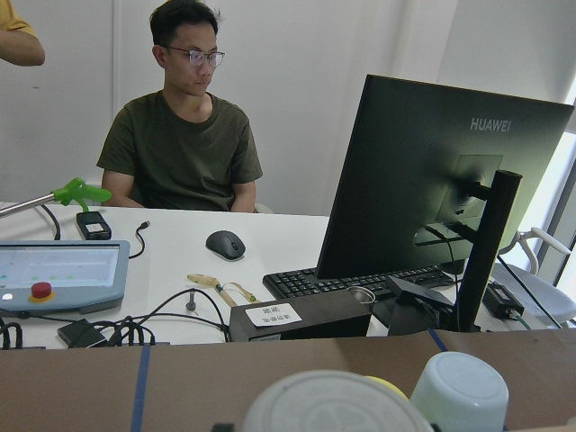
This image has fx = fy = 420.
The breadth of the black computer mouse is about 6.2cm.
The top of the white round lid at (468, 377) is 16.0cm above the table.
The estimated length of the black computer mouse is 9.1cm.
